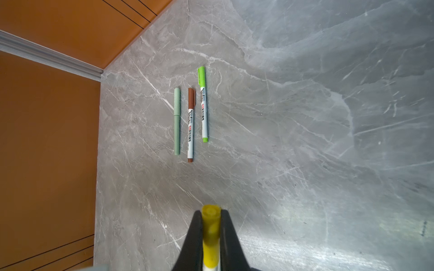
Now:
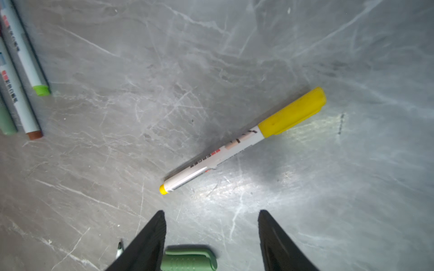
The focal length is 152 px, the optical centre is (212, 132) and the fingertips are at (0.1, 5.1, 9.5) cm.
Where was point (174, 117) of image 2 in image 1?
[282, 178]
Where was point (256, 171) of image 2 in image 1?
[340, 238]
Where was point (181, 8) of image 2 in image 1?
[302, 123]
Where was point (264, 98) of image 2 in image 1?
[355, 188]
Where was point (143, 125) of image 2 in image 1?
[259, 176]
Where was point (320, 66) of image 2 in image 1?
[404, 182]
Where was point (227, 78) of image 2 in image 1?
[327, 167]
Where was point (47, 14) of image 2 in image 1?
[221, 106]
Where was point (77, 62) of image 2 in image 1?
[229, 131]
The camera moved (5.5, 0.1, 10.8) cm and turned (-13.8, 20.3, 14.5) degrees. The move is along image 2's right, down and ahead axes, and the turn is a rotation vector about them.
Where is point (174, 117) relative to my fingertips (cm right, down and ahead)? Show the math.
Same point in image 1: (282, 178)
Lens distortion: small
With the camera's turn undone = (282, 178) rotated by (13.8, -20.3, -14.5) degrees = (227, 128)
Disparity in x = 227 - 174 = 53 px
Pixels from centre = 227 - 212 = 15 px
Depth = (focal length × move right - pixels from centre × move ahead) / disparity = (152 × 5.5 - 15 × 10.8) / 53 = (836 - 162) / 53 = 674 / 53 = 12.7 cm
Right of the camera = (x - centre x) × depth / focal length = (174 - 212) × 12.7 / 152 = -3.2 cm
Down from the camera = (y - centre y) × depth / focal length = (117 - 132) × 12.7 / 152 = -1.3 cm
Offset = (right, down, depth) - fingertips = (-3.2, -1.3, 12.7) - (0.1, 5.1, 9.5) = (-3.3, -6.4, 3.2) cm
Would closing now pinch that exact spot? no
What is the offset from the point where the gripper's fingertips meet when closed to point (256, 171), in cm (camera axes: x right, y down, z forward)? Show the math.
Same point in image 1: (340, 238)
Lens distortion: small
With the camera's turn undone = (340, 238) rotated by (13.8, -20.3, -14.5) degrees = (272, 158)
Disparity in x = 272 - 256 = 16 px
Pixels from centre = 272 - 212 = 60 px
Depth = (focal length × move right - pixels from centre × move ahead) / disparity = (152 × 5.5 - 60 × 10.8) / 16 = (836 - 648) / 16 = 188 / 16 = 11.8 cm
Right of the camera ≈ 3.4 cm
Down from the camera ≈ 2.8 cm
Offset = (right, down, depth) - fingertips = (3.4, 2.8, 11.8) - (0.1, 5.1, 9.5) = (3.3, -2.3, 2.3) cm
Would closing now pinch that exact spot? no
